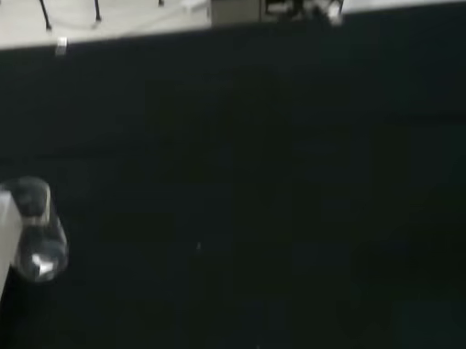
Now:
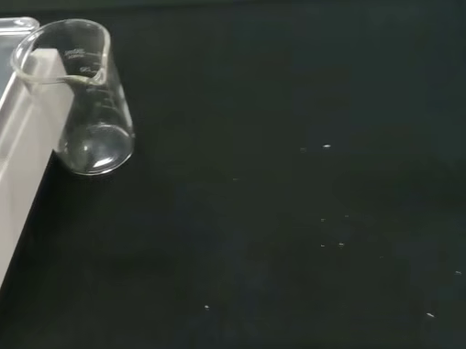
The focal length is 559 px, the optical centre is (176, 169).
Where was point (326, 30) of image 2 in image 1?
[196, 163]
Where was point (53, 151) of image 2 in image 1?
[10, 264]
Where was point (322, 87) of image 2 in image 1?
[194, 204]
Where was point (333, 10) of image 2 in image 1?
[201, 147]
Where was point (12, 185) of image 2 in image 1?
out of view
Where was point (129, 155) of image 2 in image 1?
[65, 263]
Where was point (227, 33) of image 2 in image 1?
[130, 167]
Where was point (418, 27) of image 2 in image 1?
[255, 158]
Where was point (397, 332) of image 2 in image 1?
out of view
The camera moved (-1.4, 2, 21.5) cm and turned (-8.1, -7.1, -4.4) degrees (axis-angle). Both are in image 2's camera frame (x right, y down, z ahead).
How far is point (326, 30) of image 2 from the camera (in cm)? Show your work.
In image 1: (196, 163)
Lens distortion: small
With the camera's turn undone = (196, 163) rotated by (8.1, 7.1, 4.4) degrees = (270, 87)
Parallax in y = 87 - 30 = 57 px
Pixels from centre = 87 - 169 = -82 px
Depth = (focal length · move down - pixels from centre · move ahead) / parallax = (559 · 2 - (-82) · 21.5) / 57 = (1118 - (-1763)) / 57 = 2881 / 57 = 50.5 cm
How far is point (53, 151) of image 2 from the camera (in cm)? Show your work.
In image 1: (10, 264)
Lens distortion: small
With the camera's turn undone = (10, 264) rotated by (8.1, 7.1, 4.4) degrees = (81, 173)
Parallax in x = 81 - 53 = 28 px
Pixels from centre = 81 - 176 = -95 px
Depth = (focal length · move right - pixels from centre · move ahead) / parallax = (559 · (-1.4) - (-95) · 21.5) / 28 = (-782.6 - (-2042.5)) / 28 = 1259.9 / 28 = 45.0 cm
